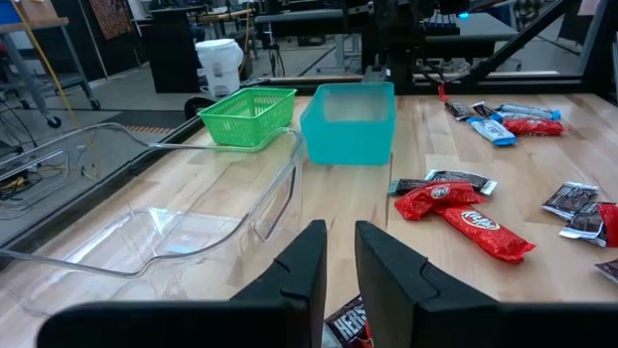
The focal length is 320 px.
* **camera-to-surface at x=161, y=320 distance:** 3 cm
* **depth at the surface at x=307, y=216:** 35 cm
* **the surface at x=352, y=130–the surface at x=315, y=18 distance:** 74 cm
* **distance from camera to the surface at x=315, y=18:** 101 cm
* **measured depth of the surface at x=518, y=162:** 41 cm
